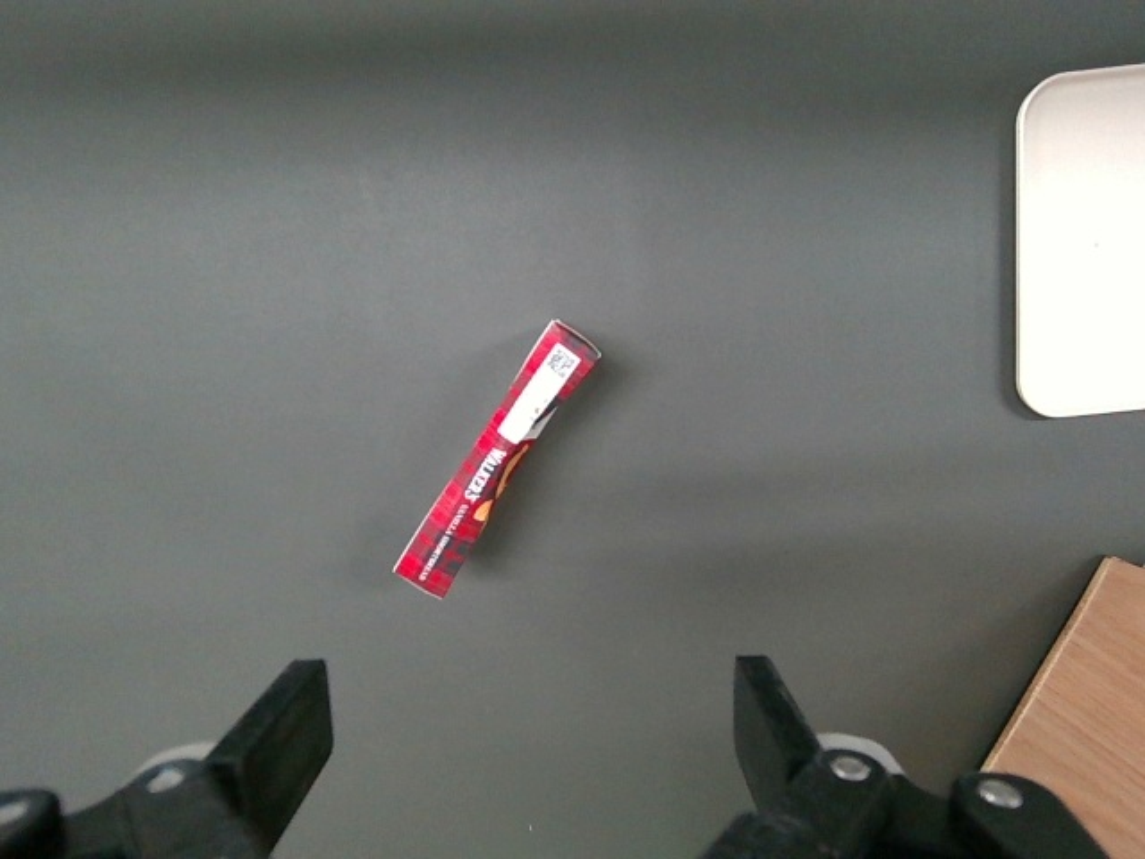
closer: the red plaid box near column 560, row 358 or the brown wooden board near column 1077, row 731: red plaid box
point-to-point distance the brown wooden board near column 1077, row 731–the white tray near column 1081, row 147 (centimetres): 46.0
